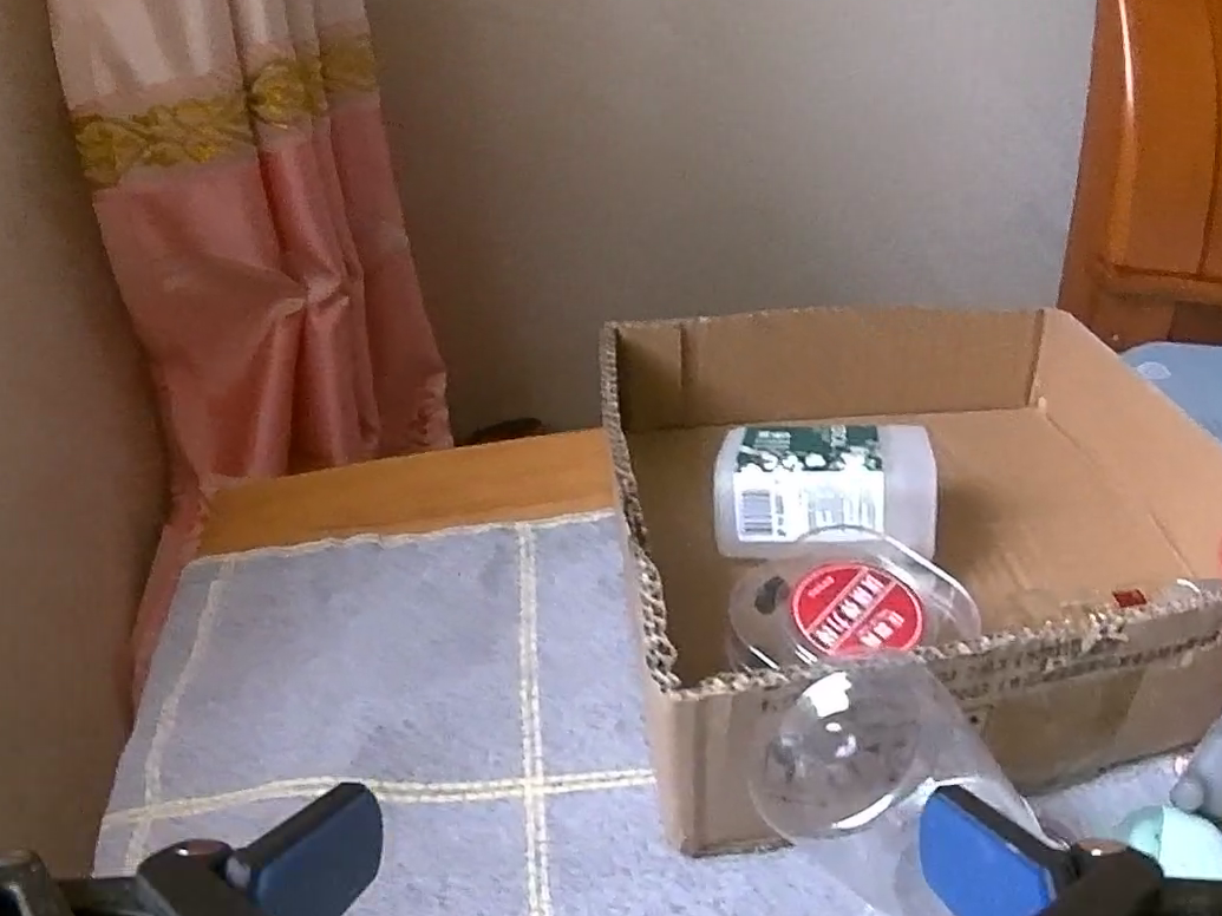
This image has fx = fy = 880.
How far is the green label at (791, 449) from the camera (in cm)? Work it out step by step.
Real size ≈ 5.5 cm
Edges: (737, 450), (878, 448)
Apparent size = √((878 − 737)² + (450 − 448)²) = 141 px
Depth = focal length × real size / apparent size = 880 × 5.5 / 141 = 34.3 cm
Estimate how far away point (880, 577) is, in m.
0.28
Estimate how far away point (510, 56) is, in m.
0.75
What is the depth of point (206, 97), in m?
0.46
